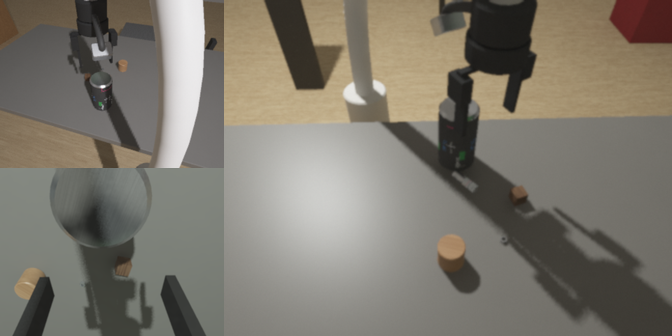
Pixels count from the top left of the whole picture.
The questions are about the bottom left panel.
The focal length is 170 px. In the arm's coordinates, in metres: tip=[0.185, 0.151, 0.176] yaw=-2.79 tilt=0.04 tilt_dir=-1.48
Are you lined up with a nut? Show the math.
Nut: pixel (82, 285)
Where the gripper would land: (104, 221)
Gap right in the picture ~ -0.043 m
Gap up in the picture ~ -0.123 m
Picture right, in the arm's axes = (cos(yaw), sin(yaw)) = (cos(-2.79), sin(-2.79)) = (-0.939, -0.344)
Picture up, in the arm's axes = (-sin(yaw), cos(yaw)) = (0.344, -0.939)
Move = gap right * picture right + gap up * picture up = -0.043 * (-0.939, -0.344) + (-0.123) * (0.344, -0.939) = (-0.002, 0.130) m
Goal = tip + move = (0.185, 0.151) + (-0.002, 0.130) = (0.183, 0.281) m
Distance to move = sqrt((-0.002)**2 + 0.130**2) = 0.130 m
Lined up (within 0.02 m)? 0.130 >= 0.02, so no
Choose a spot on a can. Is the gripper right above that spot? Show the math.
Can: pixel (100, 200)
Where the gripper would land: (104, 221)
Gap right in the picture ~ -0.003 m
Gap up in the picture ~ 0.062 m
Picture right, in the arm's axes = (cos(yaw), sin(yaw)) = (cos(-2.79), sin(-2.79)) = (-0.939, -0.344)
Picture up, in the arm's axes = (-sin(yaw), cos(yaw)) = (0.344, -0.939)
Move = gap right * picture right + gap up * picture up = -0.003 * (-0.939, -0.344) + 0.062 * (0.344, -0.939) = (0.024, -0.057) m
Goal = tip + move = (0.185, 0.151) + (0.024, -0.057) = (0.209, 0.094) m
Distance to move = sqrt(0.024**2 + (-0.057)**2) = 0.062 m
Lined up (within 0.02 m)? 0.062 >= 0.02, so no
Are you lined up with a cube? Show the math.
Cube: pixel (123, 266)
Where the gripper would land: (104, 221)
Gap right in the picture ~ 0.027 m
Gap up in the picture ~ -0.065 m
Picture right, in the arm's axes = (cos(yaw), sin(yaw)) = (cos(-2.79), sin(-2.79)) = (-0.939, -0.344)
Picture up, in the arm's axes = (-sin(yaw), cos(yaw)) = (0.344, -0.939)
Move = gap right * picture right + gap up * picture up = 0.027 * (-0.939, -0.344) + (-0.065) * (0.344, -0.939) = (-0.048, 0.052) m
Goal = tip + move = (0.185, 0.151) + (-0.048, 0.052) = (0.137, 0.203) m
Distance to move = sqrt((-0.048)**2 + 0.052**2) = 0.071 m
Lined up (within 0.02 m)? 0.071 >= 0.02, so no
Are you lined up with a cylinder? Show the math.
Cylinder: pixel (28, 282)
Where the gripper would land: (104, 221)
Gap right in the picture ~ -0.120 m
Gap up in the picture ~ -0.082 m
Picture right, in the arm's axes = (cos(yaw), sin(yaw)) = (cos(-2.79), sin(-2.79)) = (-0.939, -0.344)
Picture up, in the arm's axes = (-sin(yaw), cos(yaw)) = (0.344, -0.939)
Move = gap right * picture right + gap up * picture up = -0.120 * (-0.939, -0.344) + (-0.082) * (0.344, -0.939) = (0.084, 0.118) m
Goal = tip + move = (0.185, 0.151) + (0.084, 0.118) = (0.269, 0.269) m
Distance to move = sqrt(0.084**2 + 0.118**2) = 0.145 m
Lined up (within 0.02 m)? 0.145 >= 0.02, so no
